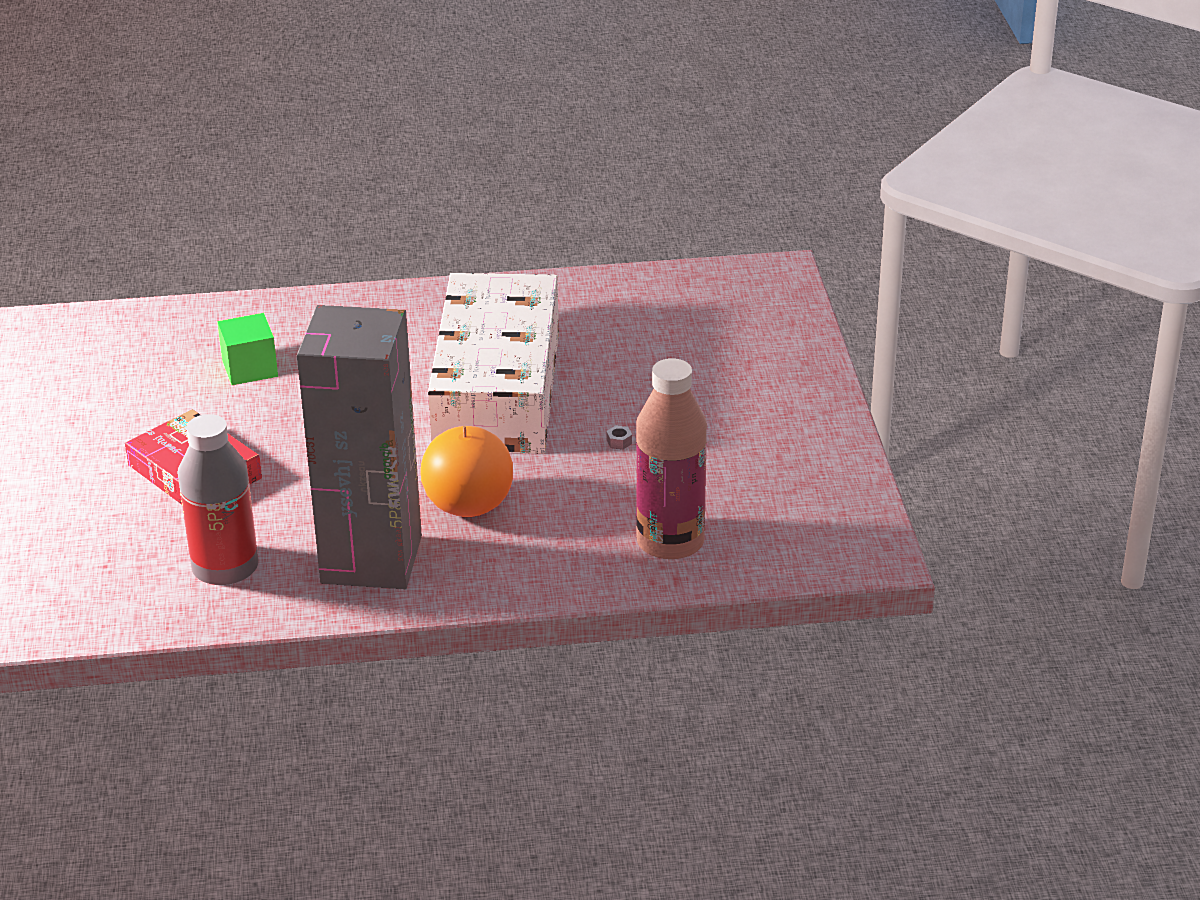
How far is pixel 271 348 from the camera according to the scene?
207.8 cm

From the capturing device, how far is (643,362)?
2.109 meters

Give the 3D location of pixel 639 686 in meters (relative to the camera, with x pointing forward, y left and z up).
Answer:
(2.907, -0.048, -0.289)

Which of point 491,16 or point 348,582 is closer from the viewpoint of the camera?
point 348,582

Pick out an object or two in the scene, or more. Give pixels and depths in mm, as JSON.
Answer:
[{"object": "box", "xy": [497, 358], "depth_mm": 2004}]

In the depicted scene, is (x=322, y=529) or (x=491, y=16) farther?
(x=491, y=16)

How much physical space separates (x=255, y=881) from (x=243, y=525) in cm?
91.8

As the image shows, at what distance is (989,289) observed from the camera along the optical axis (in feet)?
11.893

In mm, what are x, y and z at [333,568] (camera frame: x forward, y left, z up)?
(1853, 207, -92)

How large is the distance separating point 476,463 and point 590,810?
94.3 centimetres

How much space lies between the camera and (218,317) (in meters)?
2.176

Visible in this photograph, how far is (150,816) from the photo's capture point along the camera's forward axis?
2.736 metres

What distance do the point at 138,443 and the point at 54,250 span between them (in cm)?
185.9

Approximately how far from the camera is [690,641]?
9.754ft

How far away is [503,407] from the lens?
197.3cm

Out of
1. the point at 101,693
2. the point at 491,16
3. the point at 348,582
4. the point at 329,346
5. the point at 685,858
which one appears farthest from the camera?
the point at 491,16

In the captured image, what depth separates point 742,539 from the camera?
1.904 meters

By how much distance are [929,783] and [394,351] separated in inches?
48.74
